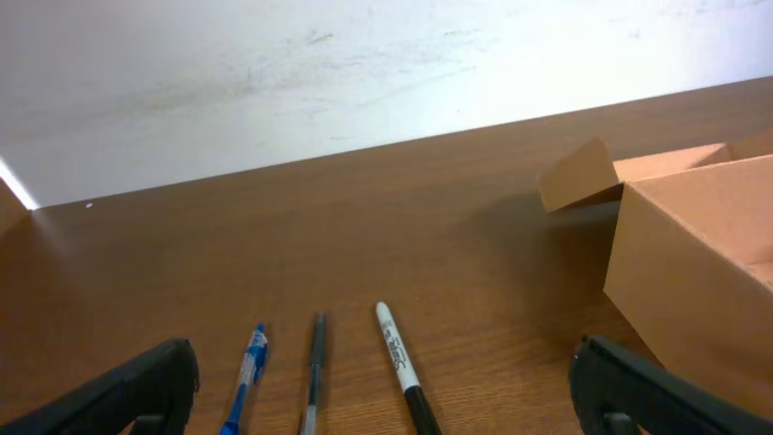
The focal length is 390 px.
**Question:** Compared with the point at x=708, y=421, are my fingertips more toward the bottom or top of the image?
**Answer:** Top

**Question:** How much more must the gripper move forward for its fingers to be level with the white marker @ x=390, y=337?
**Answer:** 15.7 centimeters

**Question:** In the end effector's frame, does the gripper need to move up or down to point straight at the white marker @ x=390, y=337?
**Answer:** Down

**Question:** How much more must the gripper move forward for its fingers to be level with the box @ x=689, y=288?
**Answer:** 11.0 centimeters

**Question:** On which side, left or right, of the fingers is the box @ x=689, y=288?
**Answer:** Right

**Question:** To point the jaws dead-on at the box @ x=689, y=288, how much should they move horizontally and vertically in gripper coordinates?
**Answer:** Right: 17.2 centimeters, down: 6.0 centimeters

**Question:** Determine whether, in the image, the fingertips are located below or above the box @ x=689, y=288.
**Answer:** Below

